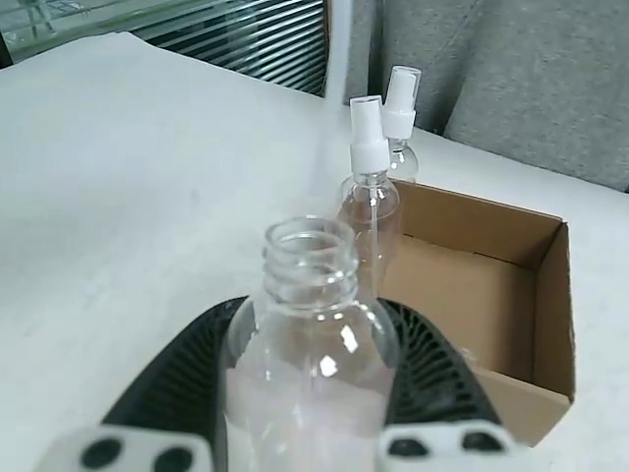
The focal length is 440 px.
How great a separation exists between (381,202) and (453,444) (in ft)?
0.67

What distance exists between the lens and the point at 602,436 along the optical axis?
27.0 centimetres

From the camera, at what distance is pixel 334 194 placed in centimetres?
43.1

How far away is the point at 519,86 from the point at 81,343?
441mm

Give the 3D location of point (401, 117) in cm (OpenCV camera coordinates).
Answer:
(4.8, -7.5, 27.9)

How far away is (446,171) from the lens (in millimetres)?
468

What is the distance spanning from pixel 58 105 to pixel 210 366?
1.808ft

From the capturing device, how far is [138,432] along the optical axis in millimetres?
73

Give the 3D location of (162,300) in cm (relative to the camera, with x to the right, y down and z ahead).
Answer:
(-11.9, 4.7, 32.6)

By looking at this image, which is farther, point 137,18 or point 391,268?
point 137,18

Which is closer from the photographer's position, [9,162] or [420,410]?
[420,410]

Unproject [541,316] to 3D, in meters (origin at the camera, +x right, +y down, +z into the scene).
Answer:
(0.153, 0.057, 0.317)

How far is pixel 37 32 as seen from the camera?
0.67 m

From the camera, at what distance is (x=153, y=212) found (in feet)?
1.30

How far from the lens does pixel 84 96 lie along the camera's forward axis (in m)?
0.54

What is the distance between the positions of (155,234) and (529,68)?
0.38 metres

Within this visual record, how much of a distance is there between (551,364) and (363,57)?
42.4cm

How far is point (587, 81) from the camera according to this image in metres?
0.41

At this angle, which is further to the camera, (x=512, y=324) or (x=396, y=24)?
(x=396, y=24)

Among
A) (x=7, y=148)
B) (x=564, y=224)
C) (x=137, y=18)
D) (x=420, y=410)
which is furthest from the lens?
(x=137, y=18)

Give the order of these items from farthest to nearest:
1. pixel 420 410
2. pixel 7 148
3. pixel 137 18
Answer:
1. pixel 137 18
2. pixel 7 148
3. pixel 420 410

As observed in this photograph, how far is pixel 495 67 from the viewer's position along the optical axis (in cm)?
44.2

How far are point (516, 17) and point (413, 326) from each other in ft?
1.32
